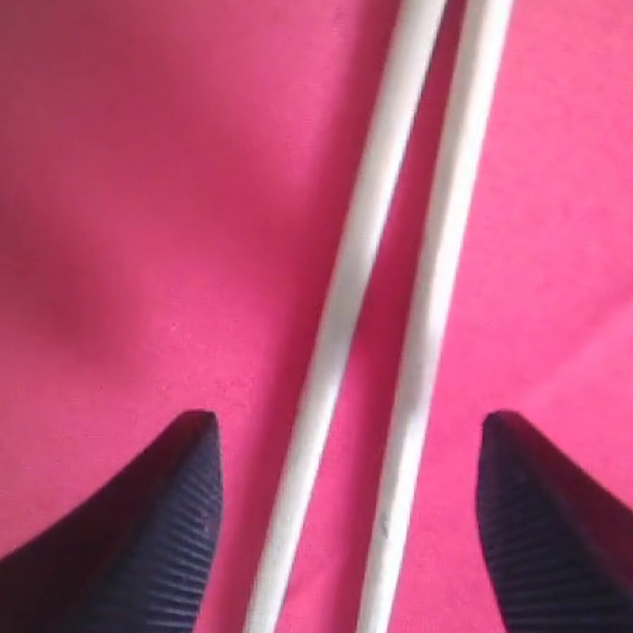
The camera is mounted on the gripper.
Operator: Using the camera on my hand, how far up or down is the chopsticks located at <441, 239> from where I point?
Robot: up by 3.5 cm
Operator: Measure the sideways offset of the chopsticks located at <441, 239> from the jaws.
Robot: right by 1.5 cm
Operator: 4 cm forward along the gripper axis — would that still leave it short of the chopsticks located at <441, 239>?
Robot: no
